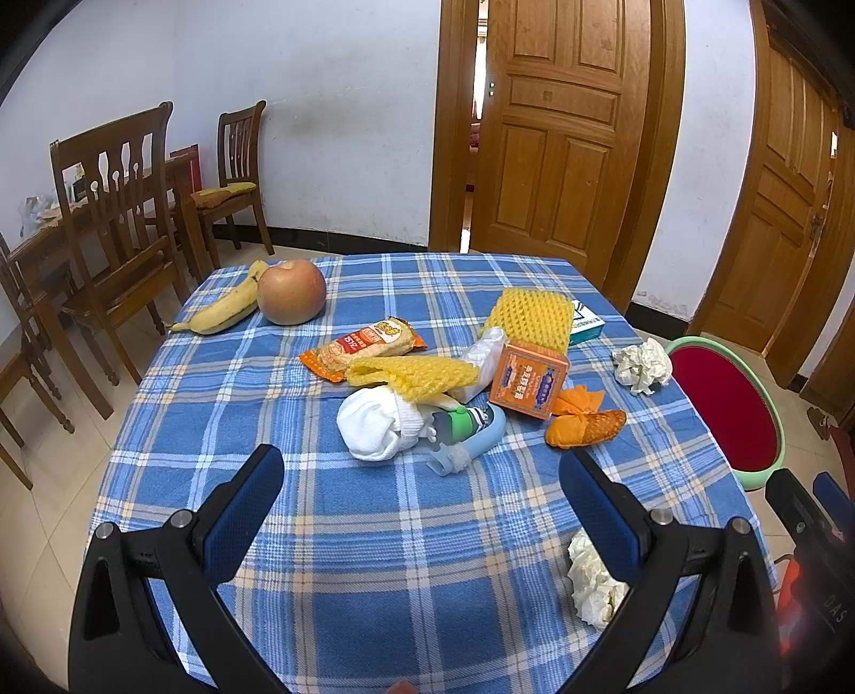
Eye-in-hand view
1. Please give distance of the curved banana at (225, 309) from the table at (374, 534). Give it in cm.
26.7
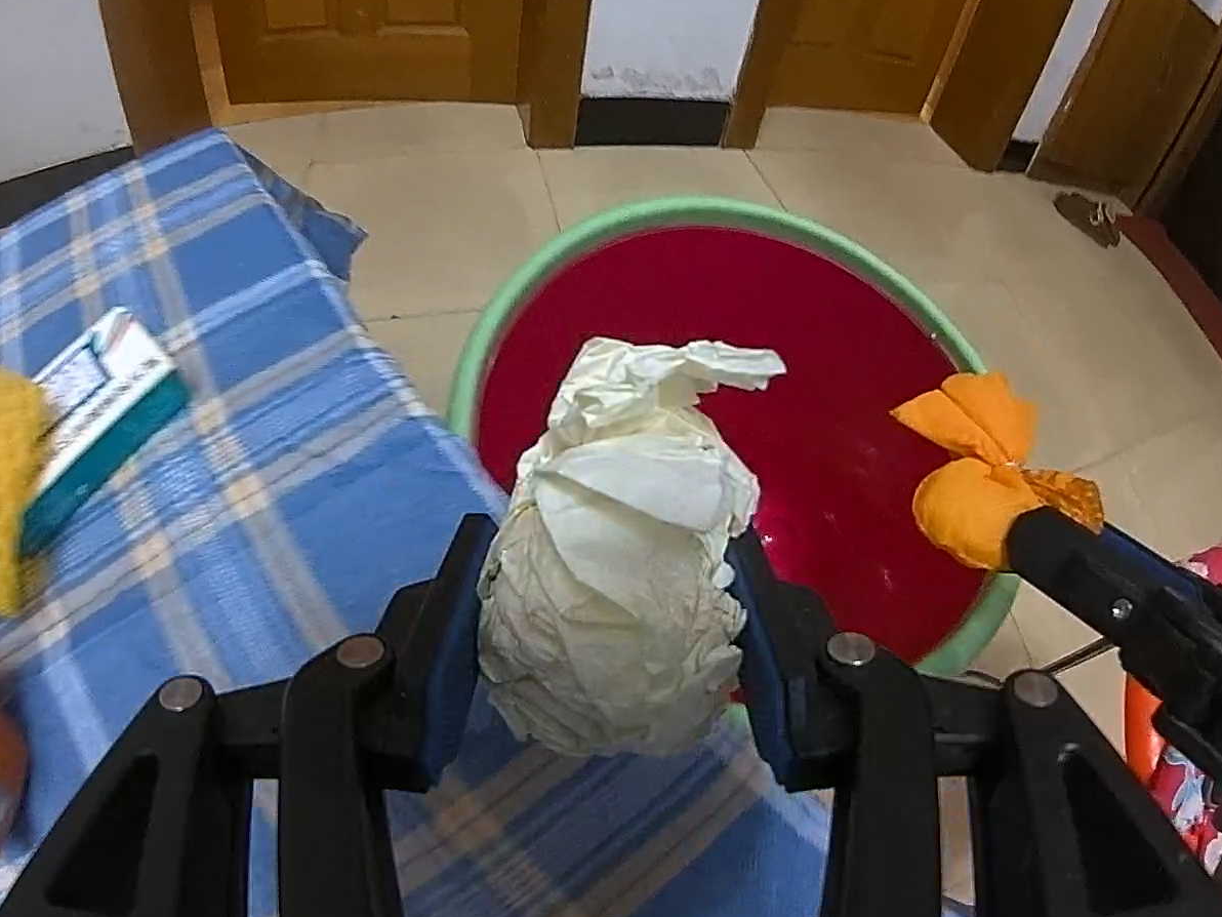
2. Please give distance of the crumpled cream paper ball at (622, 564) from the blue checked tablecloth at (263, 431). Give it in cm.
14.8
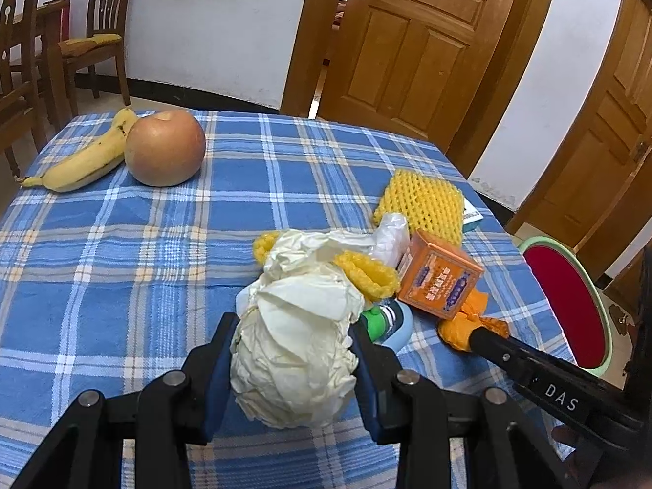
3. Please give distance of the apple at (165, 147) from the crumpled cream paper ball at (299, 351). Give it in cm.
19.1
